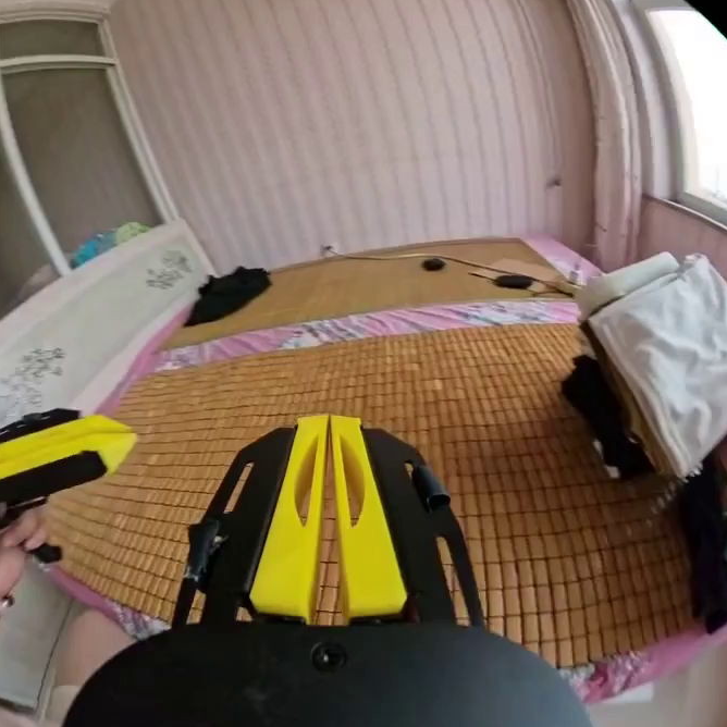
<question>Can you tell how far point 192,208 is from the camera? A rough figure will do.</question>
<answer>About 174 centimeters</answer>
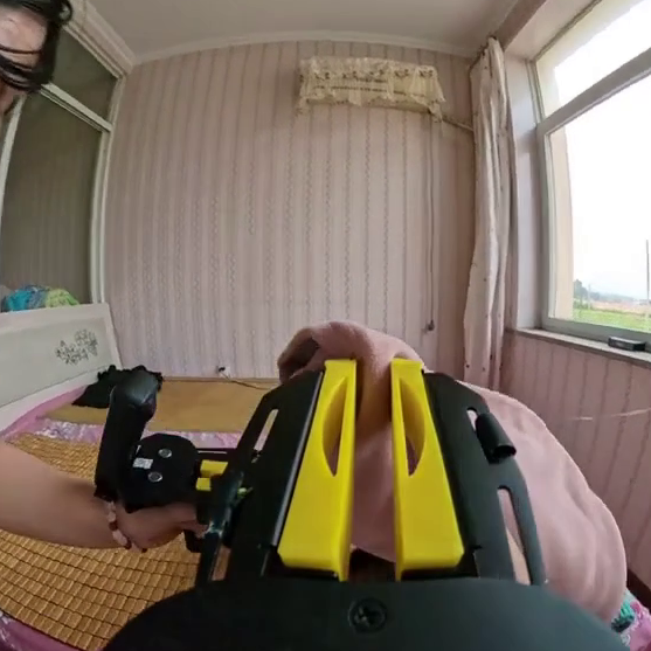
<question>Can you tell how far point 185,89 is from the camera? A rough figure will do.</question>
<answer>About 222 centimeters</answer>
